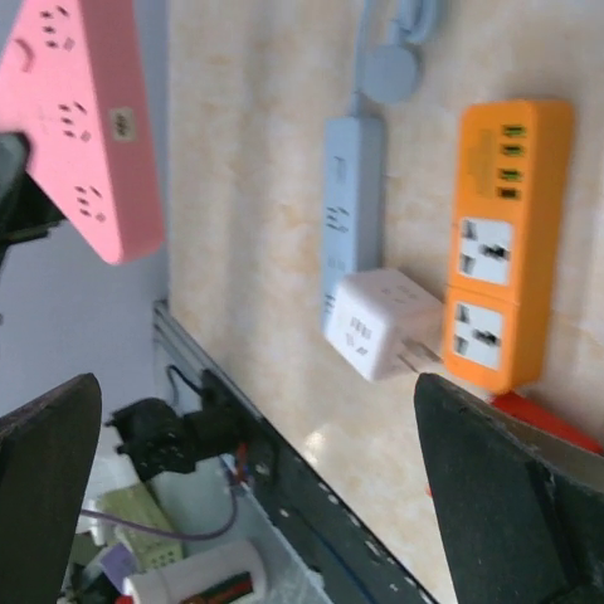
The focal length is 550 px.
What does the adapter at [515, 145] measure lengthwise? In millimetres, please. Answer in JSON.
Answer: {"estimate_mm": 156}
How wide is the adapter at [515, 145] where the fingers would close on it? In millimetres, please. Answer in JSON.
Answer: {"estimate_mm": 54}
How far away from the viewer does the pink power strip at [67, 93] sit? In millimetres, please. Answer in JSON.
Answer: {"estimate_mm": 269}
the depth at the blue power strip at [352, 195]? In millimetres, please. Answer in JSON.
Answer: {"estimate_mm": 396}
